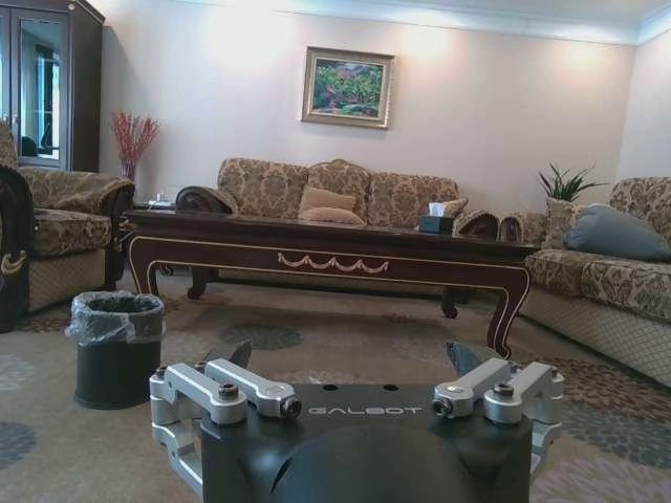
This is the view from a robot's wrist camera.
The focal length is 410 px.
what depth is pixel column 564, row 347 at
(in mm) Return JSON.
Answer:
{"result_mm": 2045}
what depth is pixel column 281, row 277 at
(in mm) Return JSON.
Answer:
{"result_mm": 2892}
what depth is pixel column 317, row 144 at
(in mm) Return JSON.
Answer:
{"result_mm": 3790}
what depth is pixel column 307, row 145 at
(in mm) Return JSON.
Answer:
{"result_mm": 3788}
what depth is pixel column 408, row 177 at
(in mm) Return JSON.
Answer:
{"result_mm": 3563}
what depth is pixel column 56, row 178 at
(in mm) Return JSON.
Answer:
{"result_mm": 2305}
